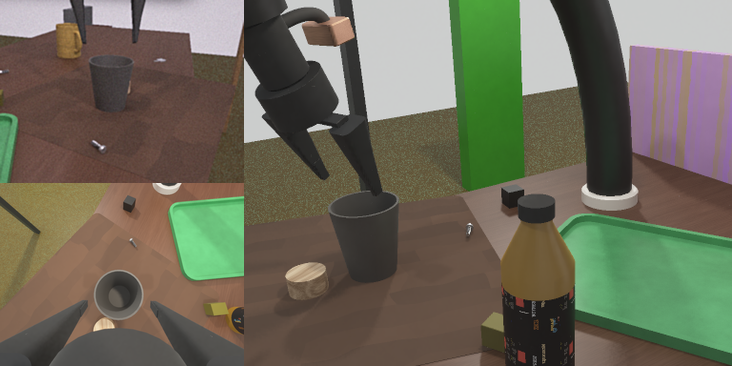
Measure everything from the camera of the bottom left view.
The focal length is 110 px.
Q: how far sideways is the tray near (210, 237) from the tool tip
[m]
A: right: 0.265 m
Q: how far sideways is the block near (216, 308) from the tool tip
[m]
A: right: 0.221 m
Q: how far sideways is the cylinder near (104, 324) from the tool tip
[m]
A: left: 0.033 m
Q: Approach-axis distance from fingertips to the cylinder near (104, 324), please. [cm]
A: 7.5 cm
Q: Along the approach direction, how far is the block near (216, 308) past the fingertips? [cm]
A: 8.5 cm
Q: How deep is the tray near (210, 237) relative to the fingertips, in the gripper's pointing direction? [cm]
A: 18.2 cm
